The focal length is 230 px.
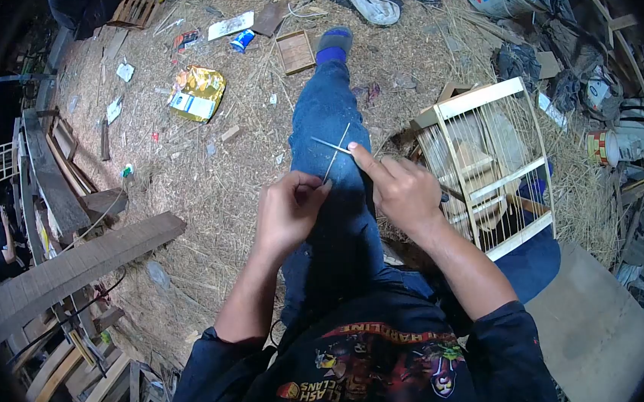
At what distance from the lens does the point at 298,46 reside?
2.356ft

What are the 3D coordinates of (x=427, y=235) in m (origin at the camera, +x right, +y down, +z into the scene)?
(0.147, 0.048, 0.301)

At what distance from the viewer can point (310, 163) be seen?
346 mm

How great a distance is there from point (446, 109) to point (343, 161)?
190mm

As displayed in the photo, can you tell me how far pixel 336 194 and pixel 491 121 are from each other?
52.1 cm

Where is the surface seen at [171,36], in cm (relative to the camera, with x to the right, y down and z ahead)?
(-76.5, -83.2, 77.6)

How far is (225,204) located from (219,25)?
0.79 metres

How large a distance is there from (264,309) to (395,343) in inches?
8.14

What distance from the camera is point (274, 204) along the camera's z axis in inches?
11.54

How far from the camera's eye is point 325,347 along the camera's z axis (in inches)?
10.39

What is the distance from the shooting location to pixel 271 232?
0.964 feet

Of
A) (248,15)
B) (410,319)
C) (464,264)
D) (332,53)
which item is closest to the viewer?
(464,264)

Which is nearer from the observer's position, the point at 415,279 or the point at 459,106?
the point at 459,106

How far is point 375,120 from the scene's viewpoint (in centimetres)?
76.3

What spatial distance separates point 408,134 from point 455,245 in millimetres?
505

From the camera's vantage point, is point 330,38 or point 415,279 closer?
point 415,279

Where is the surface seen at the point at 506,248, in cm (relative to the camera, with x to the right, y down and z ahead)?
(35.4, 9.1, 34.1)

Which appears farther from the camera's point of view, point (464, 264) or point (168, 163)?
point (168, 163)

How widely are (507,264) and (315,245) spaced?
1.330ft

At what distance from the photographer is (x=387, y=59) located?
0.70m

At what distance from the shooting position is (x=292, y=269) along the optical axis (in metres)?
0.45

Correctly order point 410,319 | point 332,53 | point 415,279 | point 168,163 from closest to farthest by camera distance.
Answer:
point 410,319 < point 415,279 < point 332,53 < point 168,163

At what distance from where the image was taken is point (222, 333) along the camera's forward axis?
31.3 cm
